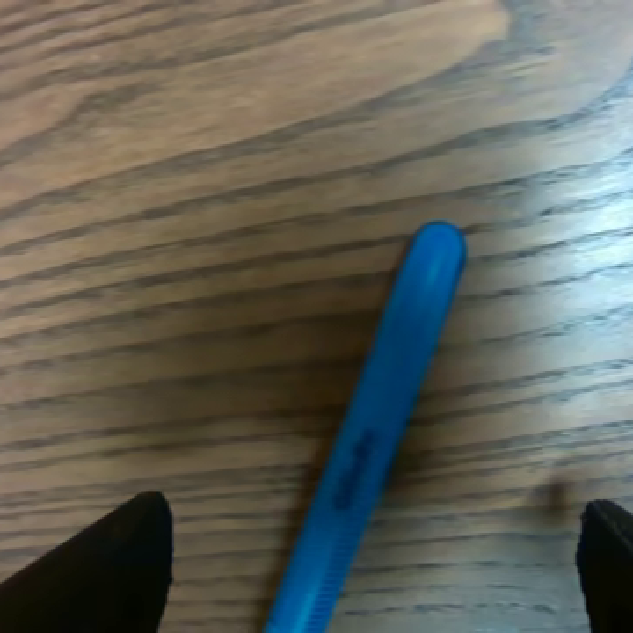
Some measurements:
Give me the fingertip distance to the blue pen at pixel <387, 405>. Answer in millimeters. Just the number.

19

